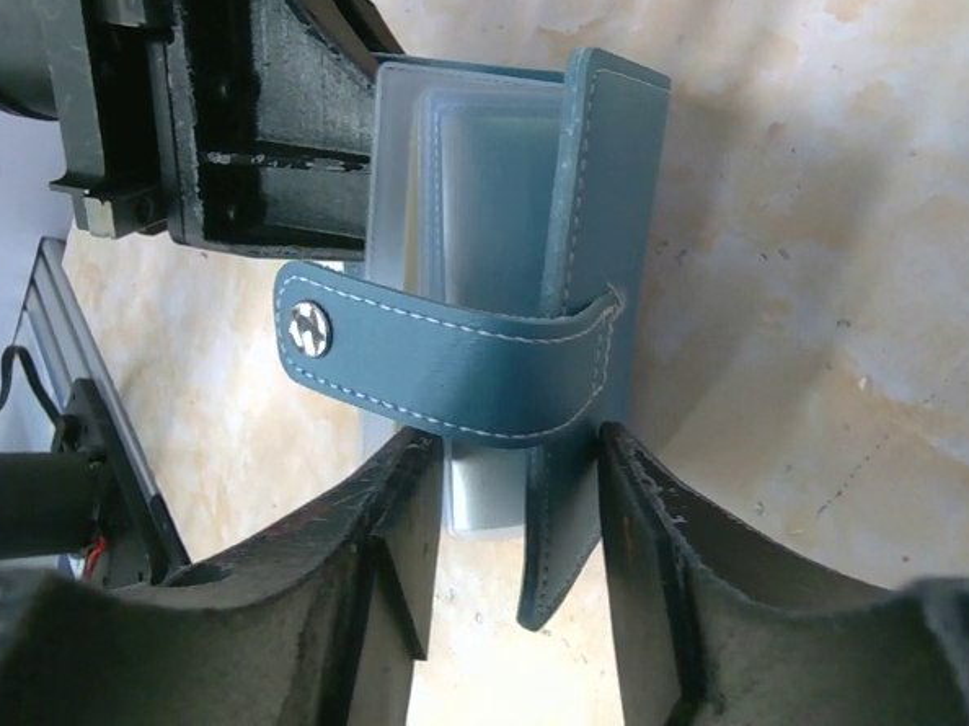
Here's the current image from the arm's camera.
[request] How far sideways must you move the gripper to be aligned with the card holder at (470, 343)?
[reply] 0.6 centimetres left
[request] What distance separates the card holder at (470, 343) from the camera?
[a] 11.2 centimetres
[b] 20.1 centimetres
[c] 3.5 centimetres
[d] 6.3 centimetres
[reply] a
